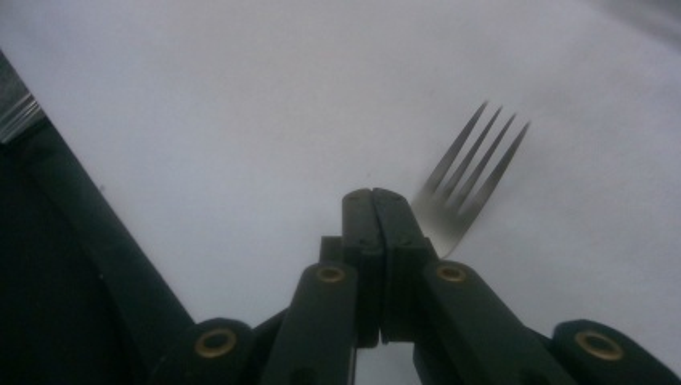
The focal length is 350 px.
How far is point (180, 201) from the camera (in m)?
0.166
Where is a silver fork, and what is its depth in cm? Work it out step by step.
Pixel: (445, 206)
Endpoints: (441, 161), (491, 194)
Size in pixels = √((491 − 441)² + (194 − 161)²) = 60 px
Actual size ≈ 2.4 cm
Distance from the camera = focal length × actual size / size in pixels = 350 × 2.4 / 60 = 14.0 cm
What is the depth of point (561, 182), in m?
0.138
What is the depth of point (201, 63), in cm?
18.9
